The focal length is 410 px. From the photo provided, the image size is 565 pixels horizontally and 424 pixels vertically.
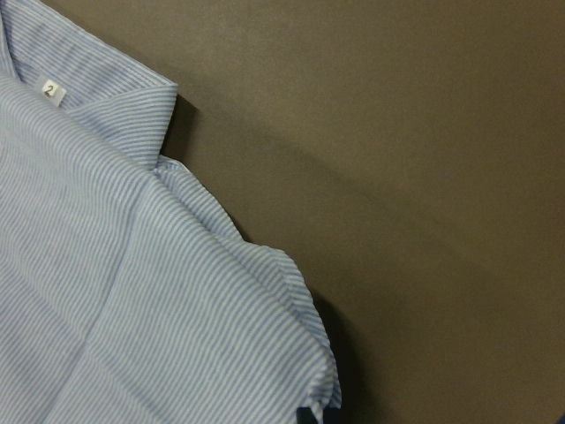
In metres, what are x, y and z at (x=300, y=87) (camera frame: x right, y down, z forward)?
(0.009, -0.065, 0.213)

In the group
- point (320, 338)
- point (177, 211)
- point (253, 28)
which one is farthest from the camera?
point (253, 28)

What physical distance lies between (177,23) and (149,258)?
137 millimetres

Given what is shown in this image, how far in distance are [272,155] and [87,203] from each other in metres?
0.100

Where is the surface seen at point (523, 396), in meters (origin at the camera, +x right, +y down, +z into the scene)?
(0.103, 0.080, 0.174)

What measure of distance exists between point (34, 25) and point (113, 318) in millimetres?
191

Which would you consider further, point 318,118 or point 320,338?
point 318,118

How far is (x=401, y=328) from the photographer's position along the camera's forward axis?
0.189 metres

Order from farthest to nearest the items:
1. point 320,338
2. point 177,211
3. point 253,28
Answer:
point 253,28 → point 177,211 → point 320,338

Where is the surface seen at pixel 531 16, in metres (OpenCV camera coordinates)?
(0.116, -0.091, 0.189)

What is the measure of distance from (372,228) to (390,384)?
72 mm

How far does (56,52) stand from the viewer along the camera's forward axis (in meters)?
0.252

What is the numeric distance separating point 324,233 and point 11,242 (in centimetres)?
18.0

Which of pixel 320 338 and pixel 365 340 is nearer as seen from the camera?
pixel 320 338

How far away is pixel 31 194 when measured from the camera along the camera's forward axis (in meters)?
0.234

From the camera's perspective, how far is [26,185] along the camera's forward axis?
0.775ft

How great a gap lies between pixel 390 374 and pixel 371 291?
39mm

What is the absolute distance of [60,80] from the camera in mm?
250

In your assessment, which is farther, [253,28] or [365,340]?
[253,28]

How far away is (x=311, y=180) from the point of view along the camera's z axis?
0.207 metres

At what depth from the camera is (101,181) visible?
205 mm

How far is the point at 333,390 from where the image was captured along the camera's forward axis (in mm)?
159

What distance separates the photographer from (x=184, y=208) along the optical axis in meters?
0.194
